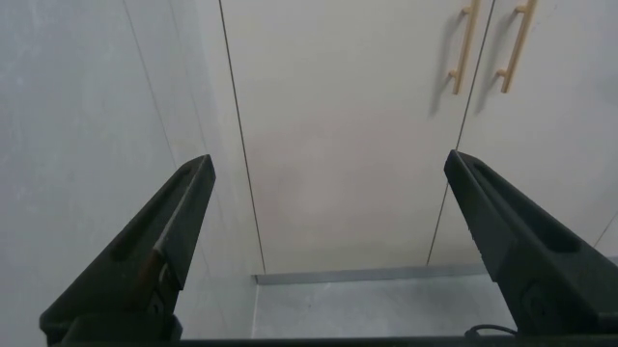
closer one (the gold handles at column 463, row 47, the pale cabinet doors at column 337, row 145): gold handles
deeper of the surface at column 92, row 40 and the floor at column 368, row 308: floor at column 368, row 308
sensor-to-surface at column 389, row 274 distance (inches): 32.7
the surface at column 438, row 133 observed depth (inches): 22.7
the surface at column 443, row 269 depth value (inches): 32.9
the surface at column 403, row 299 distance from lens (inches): 31.2
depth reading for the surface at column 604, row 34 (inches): 19.6
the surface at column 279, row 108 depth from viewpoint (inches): 20.9
